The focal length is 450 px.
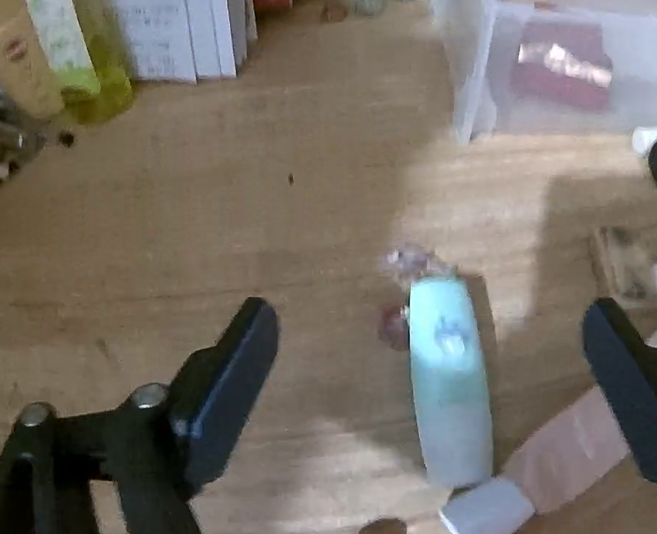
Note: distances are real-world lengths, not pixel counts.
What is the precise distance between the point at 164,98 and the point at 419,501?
0.806 feet

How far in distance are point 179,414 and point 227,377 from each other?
1.4 centimetres

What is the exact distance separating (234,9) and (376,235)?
15.6 centimetres

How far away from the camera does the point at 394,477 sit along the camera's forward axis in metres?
0.140

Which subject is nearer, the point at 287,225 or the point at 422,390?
the point at 422,390

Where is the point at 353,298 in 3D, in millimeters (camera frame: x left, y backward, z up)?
(-10, -175, -12)

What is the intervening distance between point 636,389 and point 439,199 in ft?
0.450

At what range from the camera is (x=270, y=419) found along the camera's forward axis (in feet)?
0.506

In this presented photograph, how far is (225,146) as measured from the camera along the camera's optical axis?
222 millimetres

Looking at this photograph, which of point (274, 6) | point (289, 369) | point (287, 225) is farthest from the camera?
point (274, 6)

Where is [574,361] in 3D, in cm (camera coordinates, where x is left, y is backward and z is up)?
(-9.0, -15.0, -3.9)

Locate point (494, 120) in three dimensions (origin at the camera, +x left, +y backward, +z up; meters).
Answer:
(-0.080, -0.201, 0.071)

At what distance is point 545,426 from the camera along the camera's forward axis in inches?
4.82

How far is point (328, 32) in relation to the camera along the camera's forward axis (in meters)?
0.271

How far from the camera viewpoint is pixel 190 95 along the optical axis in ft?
0.810

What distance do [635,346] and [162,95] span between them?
10.57 inches

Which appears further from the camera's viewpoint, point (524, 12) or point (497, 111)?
point (497, 111)

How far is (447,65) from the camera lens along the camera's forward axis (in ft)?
0.799

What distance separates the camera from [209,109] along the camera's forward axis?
0.239m

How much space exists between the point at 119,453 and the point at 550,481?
0.387ft

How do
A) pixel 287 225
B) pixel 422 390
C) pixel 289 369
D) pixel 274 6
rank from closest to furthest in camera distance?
1. pixel 422 390
2. pixel 289 369
3. pixel 287 225
4. pixel 274 6

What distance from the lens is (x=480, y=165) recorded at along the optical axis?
20.2cm

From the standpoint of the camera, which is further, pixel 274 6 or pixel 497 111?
pixel 274 6
